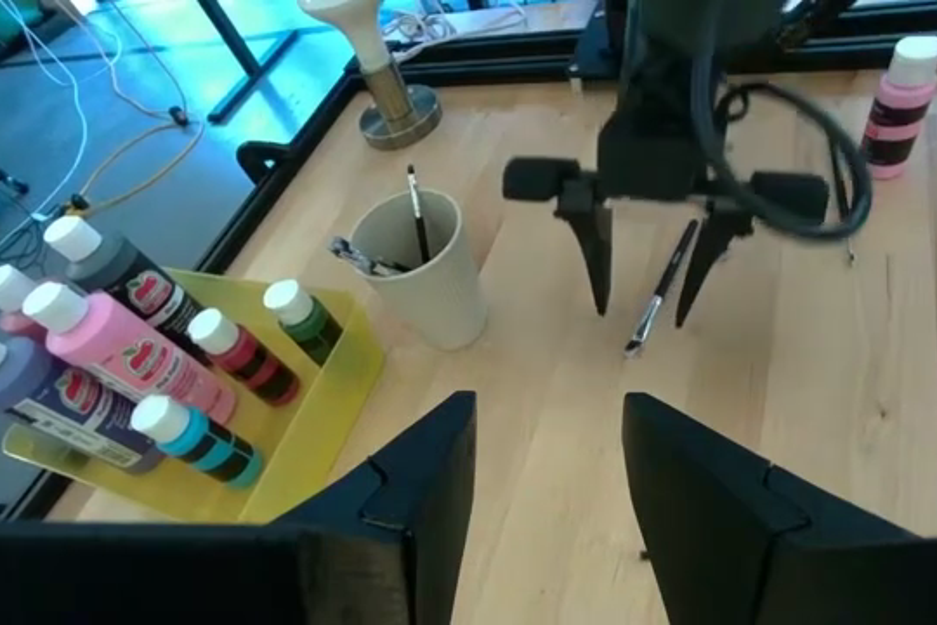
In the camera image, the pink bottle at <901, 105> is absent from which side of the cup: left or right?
Left.

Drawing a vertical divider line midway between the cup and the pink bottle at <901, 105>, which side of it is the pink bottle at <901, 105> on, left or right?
Right.

